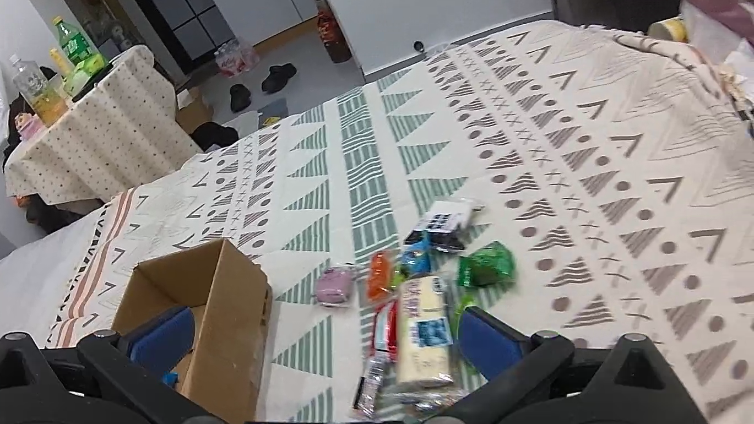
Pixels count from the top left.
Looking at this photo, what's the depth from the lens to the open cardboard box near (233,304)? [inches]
15
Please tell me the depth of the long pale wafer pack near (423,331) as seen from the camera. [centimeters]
32
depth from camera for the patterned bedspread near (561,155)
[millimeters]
426
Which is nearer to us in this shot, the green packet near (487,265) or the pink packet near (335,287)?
green packet
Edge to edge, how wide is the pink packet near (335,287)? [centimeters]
4
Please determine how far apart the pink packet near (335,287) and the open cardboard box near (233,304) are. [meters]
0.11
